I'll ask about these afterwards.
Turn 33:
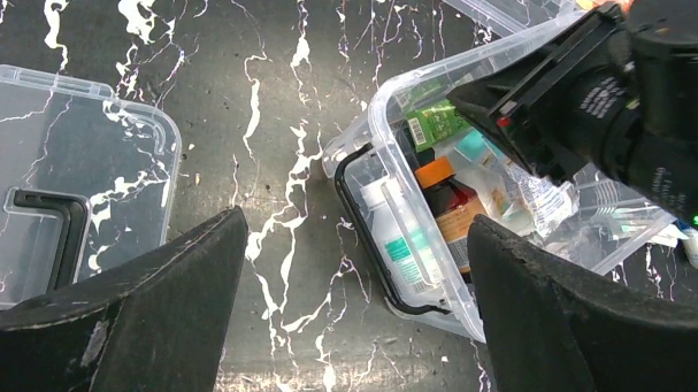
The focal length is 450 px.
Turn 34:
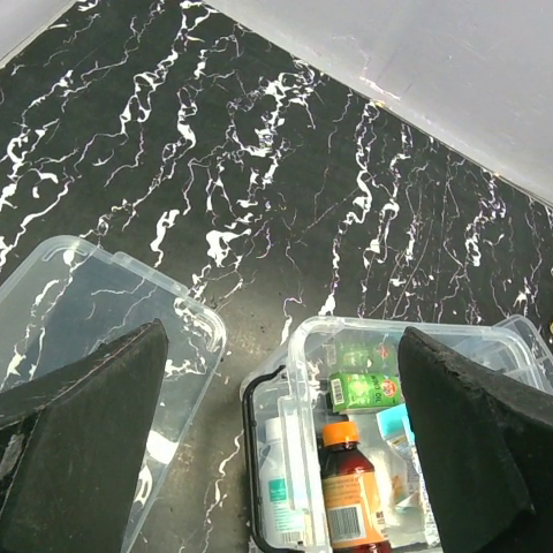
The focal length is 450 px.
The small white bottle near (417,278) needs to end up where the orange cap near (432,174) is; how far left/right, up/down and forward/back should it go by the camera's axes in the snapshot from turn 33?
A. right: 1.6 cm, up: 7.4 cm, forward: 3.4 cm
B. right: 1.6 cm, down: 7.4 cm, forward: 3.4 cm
A
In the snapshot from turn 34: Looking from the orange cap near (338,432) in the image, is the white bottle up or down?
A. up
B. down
B
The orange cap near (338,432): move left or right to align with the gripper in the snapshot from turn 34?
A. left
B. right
A
